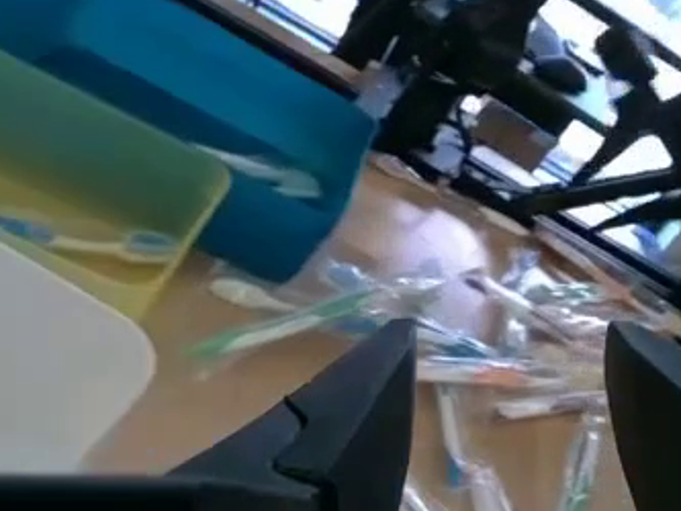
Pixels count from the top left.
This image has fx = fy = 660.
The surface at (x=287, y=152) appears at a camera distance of 57 cm.
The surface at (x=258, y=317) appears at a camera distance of 41 cm.
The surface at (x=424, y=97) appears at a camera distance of 64 cm.
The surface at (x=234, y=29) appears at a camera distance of 69 cm.
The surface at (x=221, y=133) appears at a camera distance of 55 cm.
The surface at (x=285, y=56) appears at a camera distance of 71 cm.
